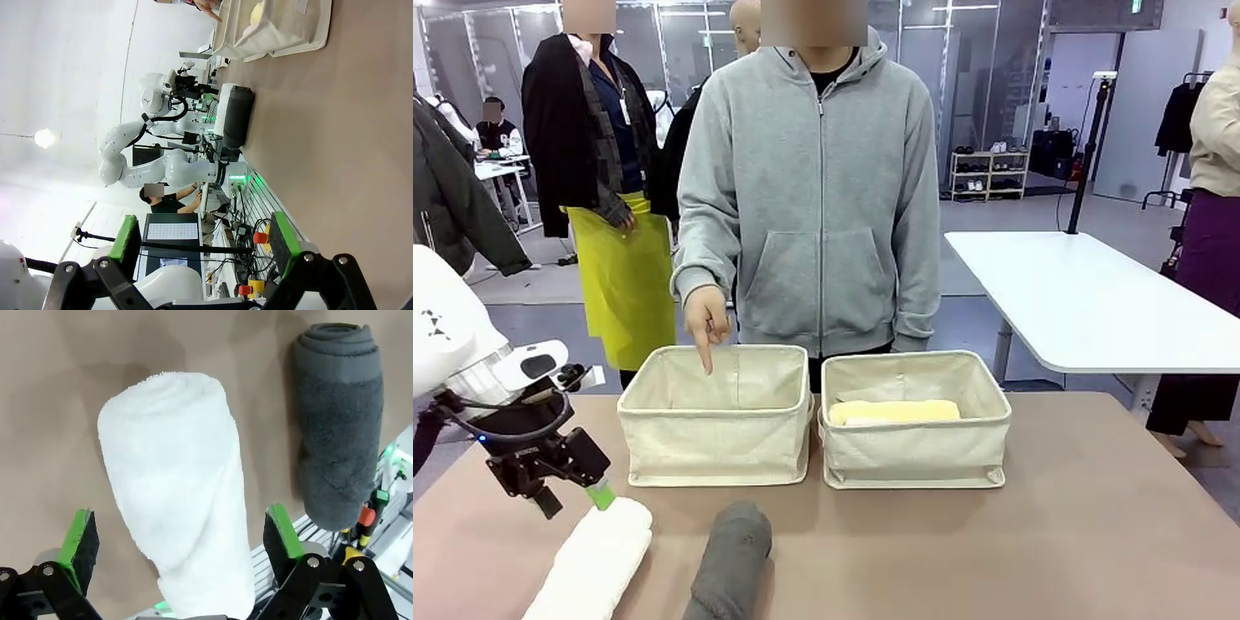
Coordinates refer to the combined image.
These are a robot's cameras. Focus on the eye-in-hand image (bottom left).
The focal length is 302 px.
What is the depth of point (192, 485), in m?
0.174
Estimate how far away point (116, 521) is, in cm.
23.5
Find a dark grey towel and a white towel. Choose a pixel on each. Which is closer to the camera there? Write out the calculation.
Dark grey towel: at (338, 434), depth ≈ 22.6 cm
White towel: at (170, 462), depth ≈ 16.6 cm
Comparison: 16.6 < 22.6
Answer: white towel
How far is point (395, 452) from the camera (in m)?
0.634
